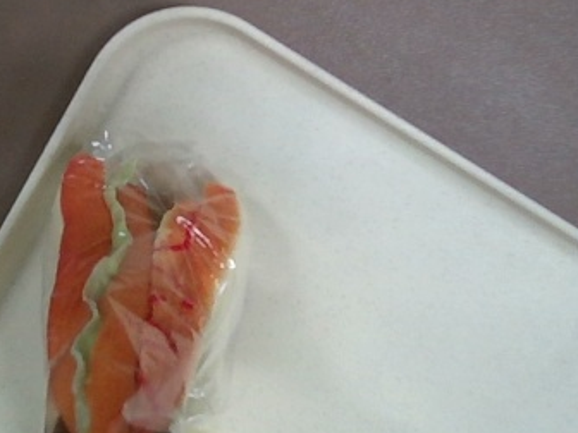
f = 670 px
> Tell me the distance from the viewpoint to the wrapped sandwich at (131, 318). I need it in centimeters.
14.3cm.
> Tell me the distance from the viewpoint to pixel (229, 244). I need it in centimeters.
17.8cm.
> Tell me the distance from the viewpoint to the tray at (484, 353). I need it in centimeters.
24.4cm.
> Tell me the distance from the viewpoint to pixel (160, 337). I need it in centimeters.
14.2cm.
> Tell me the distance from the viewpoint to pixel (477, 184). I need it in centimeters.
22.9cm.
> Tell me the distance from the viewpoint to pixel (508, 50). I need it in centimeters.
22.1cm.
